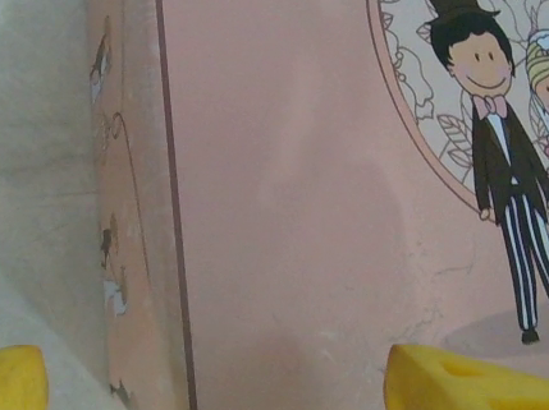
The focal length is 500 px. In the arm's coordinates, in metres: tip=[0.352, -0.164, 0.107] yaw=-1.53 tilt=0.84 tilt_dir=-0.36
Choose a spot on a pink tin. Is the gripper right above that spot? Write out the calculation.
Pink tin: at (296, 194)
Going straight down, the gripper lands at: (212, 372)
Offset right in the picture ≈ 0.019 m
Offset up in the picture ≈ 0.036 m
Picture right, in the arm's axes = (cos(yaw), sin(yaw)) = (cos(-1.53), sin(-1.53)) = (0.041, -0.999)
Picture up, in the arm's axes = (-sin(yaw), cos(yaw)) = (0.999, 0.041)
Move = offset right * picture right + offset up * picture up = 0.019 * (0.041, -0.999) + 0.036 * (0.999, 0.041) = (0.037, -0.018) m
Goal = tip + move = (0.352, -0.164) + (0.037, -0.018) = (0.389, -0.182) m
Distance to move = sqrt(0.037^2 + (-0.018)^2) = 0.041 m
Lined up (within 0.02 m)? 0.041 >= 0.02, so no
